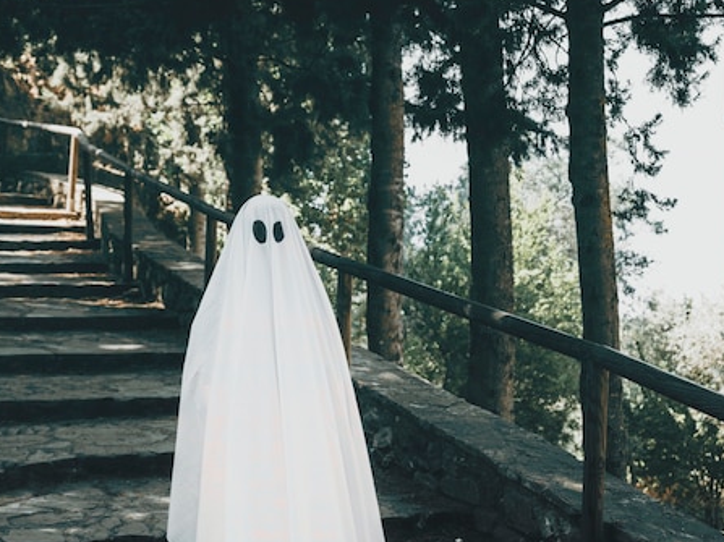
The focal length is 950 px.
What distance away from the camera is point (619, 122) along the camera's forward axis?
11437 mm

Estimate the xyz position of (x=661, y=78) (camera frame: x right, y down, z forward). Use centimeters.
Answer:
(341, -219, 1065)

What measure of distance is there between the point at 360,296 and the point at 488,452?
39.7 meters

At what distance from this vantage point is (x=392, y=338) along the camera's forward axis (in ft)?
35.0

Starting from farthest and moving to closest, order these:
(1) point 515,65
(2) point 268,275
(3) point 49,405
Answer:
(1) point 515,65 → (3) point 49,405 → (2) point 268,275

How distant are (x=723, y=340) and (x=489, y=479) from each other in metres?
25.2

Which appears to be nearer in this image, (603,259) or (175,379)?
(175,379)

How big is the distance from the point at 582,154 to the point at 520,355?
18915 mm

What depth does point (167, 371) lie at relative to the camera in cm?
663

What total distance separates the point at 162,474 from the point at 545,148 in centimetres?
750

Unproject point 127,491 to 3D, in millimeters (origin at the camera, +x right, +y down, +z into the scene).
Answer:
(-1132, 1065, 4636)

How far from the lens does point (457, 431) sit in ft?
14.7

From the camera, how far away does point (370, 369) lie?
563 centimetres

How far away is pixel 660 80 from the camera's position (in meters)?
10.6

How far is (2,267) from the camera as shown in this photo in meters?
8.75

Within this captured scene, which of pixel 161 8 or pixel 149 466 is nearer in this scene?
pixel 149 466

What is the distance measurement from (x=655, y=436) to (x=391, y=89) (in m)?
19.9

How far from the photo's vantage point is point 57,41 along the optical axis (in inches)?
478

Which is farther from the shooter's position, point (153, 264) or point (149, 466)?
point (153, 264)

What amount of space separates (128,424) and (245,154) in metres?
8.81

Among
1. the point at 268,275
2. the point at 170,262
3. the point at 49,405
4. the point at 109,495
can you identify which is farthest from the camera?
the point at 170,262

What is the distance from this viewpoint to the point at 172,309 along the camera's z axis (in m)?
7.85

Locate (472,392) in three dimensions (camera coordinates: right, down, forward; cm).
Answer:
(115, 127, 983)
